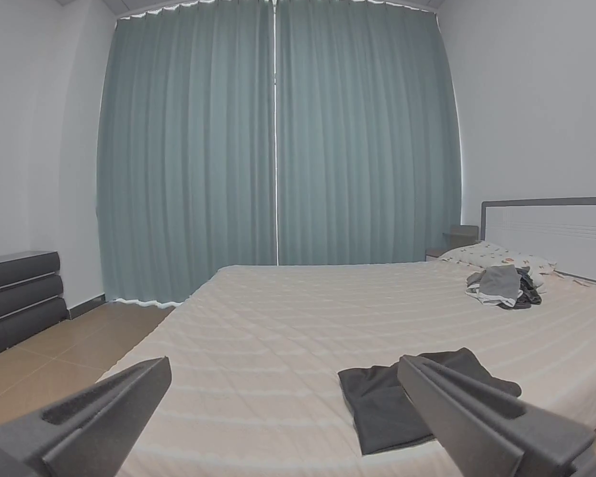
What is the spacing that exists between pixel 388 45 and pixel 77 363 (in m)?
3.338

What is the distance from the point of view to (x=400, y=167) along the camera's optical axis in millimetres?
2013

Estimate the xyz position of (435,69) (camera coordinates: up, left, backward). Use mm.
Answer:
(1616, -1343, -1940)

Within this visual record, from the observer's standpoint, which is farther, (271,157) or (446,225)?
(446,225)

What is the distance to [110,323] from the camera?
4.938 feet

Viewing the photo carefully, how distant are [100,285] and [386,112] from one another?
2981 mm

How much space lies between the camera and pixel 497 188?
1.615 meters

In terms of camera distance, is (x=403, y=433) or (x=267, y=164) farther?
(x=267, y=164)

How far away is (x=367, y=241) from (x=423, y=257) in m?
0.589

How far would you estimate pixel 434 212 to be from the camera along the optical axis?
6.835ft

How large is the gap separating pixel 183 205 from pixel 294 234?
0.955m

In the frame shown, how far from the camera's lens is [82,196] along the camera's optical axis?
1.644 metres

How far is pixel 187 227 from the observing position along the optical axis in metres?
1.945

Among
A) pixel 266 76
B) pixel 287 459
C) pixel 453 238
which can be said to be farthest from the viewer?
pixel 453 238

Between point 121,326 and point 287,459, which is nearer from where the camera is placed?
point 287,459

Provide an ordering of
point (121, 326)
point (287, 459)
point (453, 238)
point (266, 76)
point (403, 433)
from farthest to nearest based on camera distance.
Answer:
point (453, 238), point (266, 76), point (121, 326), point (403, 433), point (287, 459)

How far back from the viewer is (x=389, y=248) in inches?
81.82

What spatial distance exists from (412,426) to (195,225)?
6.472 feet

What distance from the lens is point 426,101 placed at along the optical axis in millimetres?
1968

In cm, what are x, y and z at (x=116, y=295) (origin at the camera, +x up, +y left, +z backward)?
(-53.3, 168.0, -194.0)

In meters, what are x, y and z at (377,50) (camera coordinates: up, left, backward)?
(1.711, -0.746, -1.898)

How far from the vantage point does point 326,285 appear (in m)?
1.201

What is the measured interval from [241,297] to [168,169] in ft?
4.820
